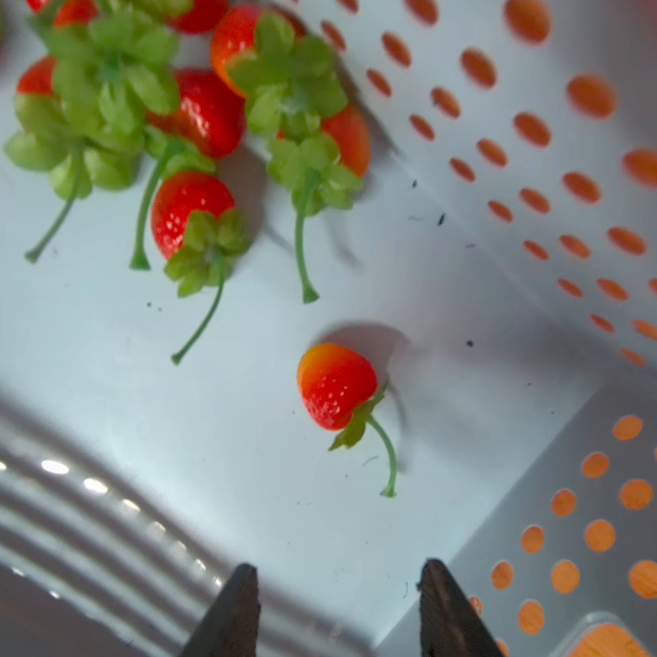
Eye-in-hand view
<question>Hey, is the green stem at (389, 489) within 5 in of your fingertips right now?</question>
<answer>Yes.</answer>
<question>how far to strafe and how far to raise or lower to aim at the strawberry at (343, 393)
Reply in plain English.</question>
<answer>It needs 0.0 in to the left and 0.7 in up.</answer>
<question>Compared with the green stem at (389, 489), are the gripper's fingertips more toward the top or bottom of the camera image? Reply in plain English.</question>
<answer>The gripper's fingertips are closer to the bottom edge than the green stem at (389, 489).</answer>
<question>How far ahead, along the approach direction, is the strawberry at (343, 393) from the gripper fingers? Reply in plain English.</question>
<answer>About 1.9 in.</answer>
